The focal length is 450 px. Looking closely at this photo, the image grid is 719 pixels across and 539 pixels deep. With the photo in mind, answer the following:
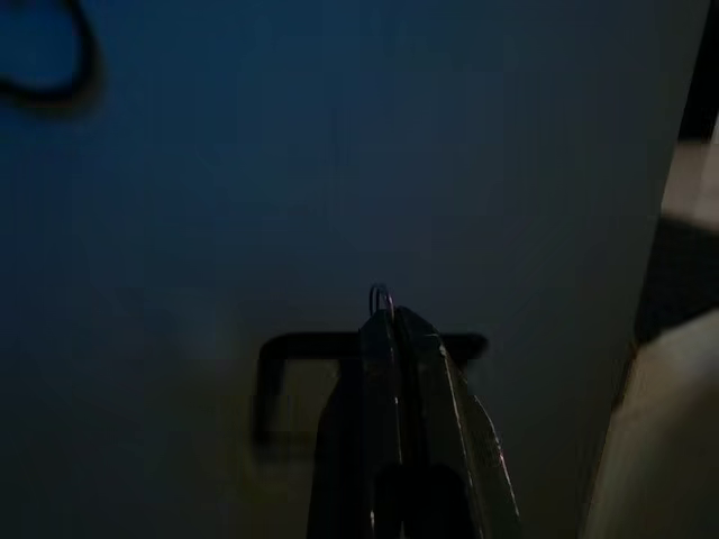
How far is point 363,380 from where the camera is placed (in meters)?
0.080

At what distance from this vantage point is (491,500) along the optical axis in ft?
0.208

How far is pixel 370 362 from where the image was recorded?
84 mm

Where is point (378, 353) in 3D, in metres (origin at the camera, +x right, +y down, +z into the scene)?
(0.004, 0.016, 0.087)

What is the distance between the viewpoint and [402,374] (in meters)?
0.083

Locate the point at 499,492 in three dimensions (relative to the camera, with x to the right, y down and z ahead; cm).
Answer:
(2.0, 3.2, 6.5)

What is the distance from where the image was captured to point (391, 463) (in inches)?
2.61

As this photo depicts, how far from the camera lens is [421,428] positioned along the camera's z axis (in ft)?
0.233

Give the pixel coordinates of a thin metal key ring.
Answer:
[379,299]

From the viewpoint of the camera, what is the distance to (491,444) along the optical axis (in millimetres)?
72

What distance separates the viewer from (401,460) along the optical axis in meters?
0.067
